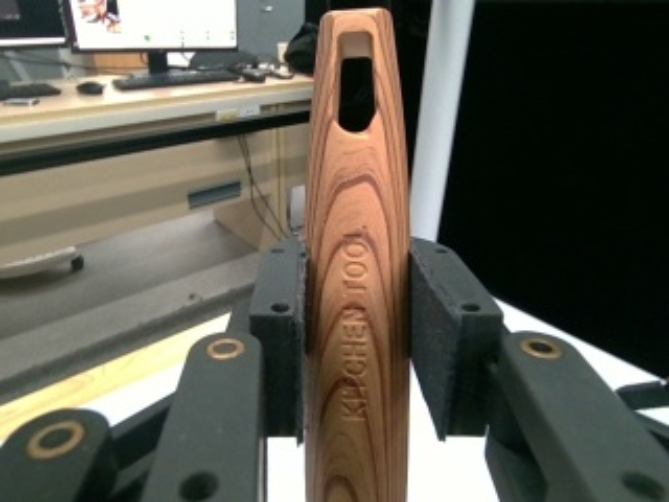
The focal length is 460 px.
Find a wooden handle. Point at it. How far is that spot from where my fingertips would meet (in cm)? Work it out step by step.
Where the fingertips would meet: at (346, 281), depth ≈ 11.4 cm
Wooden handle: at (358, 176), depth ≈ 9.5 cm
Ahead = object depth − fingertip depth = 9.5 − 11.4 = -1.9 cm
Right of the fingertips ≈ 0.1 cm
Down from the fingertips ≈ -2.3 cm
Total distance = √(ahead² + right² + down²) = √((-1.9)² + 0.1² + (-2.3)²) = 3.0 cm
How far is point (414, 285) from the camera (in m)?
0.095
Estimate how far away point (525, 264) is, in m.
1.143
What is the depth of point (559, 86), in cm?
96.1
